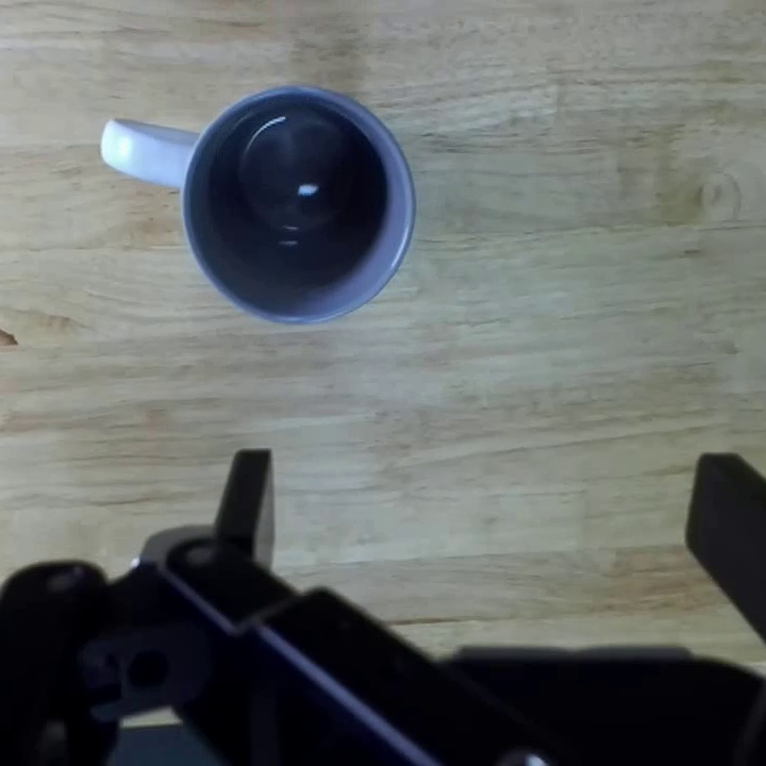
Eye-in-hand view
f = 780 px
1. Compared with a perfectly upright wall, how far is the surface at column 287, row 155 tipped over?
approximately 88°
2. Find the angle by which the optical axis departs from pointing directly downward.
approximately 23°
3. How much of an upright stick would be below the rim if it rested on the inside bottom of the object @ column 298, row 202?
approximately 12.5 cm
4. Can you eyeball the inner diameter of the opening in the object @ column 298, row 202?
approximately 7.7 cm
